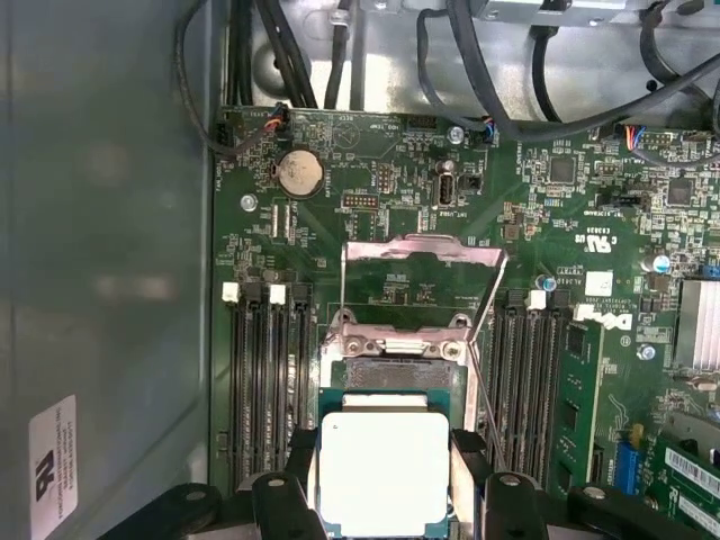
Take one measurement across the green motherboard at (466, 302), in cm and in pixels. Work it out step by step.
Real size ~ 22.7 cm
Opposite edges: (212, 301), (678, 304)
Size in the image = sqrt((678 - 212)**2 + (304 - 301)**2) = 466 px
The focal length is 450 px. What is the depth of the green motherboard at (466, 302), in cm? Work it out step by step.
Distance = focal length * real size / size in the image = 450 * 22.7 / 466 = 21.9 cm
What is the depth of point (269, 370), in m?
0.213
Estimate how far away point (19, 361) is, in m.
0.089
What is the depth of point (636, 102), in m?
0.196
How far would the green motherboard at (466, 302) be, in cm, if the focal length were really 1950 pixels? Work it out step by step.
Distance = focal length * real size / size in the image = 1950 * 22.7 / 466 = 95.0 cm
